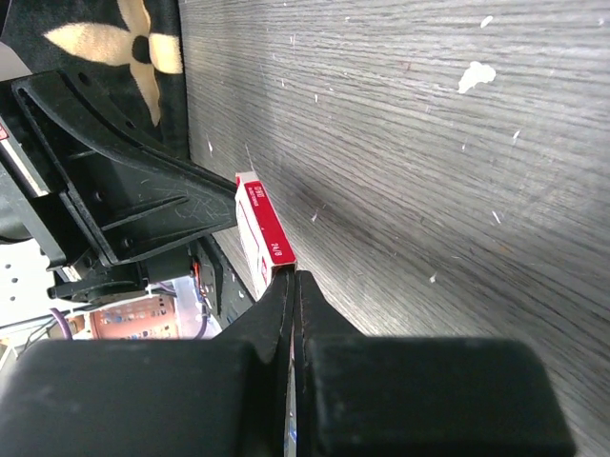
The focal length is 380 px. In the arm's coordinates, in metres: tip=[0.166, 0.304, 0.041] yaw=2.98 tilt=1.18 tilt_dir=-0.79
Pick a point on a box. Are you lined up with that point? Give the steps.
Box: pixel (268, 249)
Going straight down, the gripper lands at: (358, 263)
Error right in the picture ~ -0.001 m
Error up in the picture ~ 0.013 m
Picture right, in the arm's axes = (cos(yaw), sin(yaw)) = (cos(2.98), sin(2.98)) = (-0.987, 0.161)
Picture up, in the arm's axes = (-sin(yaw), cos(yaw)) = (-0.161, -0.987)
Move = error right * picture right + error up * picture up = -0.001 * (-0.987, 0.161) + 0.013 * (-0.161, -0.987) = (-0.001, -0.013) m
New position = tip + move = (0.166, 0.304) + (-0.001, -0.013) = (0.165, 0.291) m
Length of the move = sqrt((-0.001)**2 + (-0.013)**2) = 0.013 m
Lined up (within 0.02 m)? 0.013 < 0.02, so yes
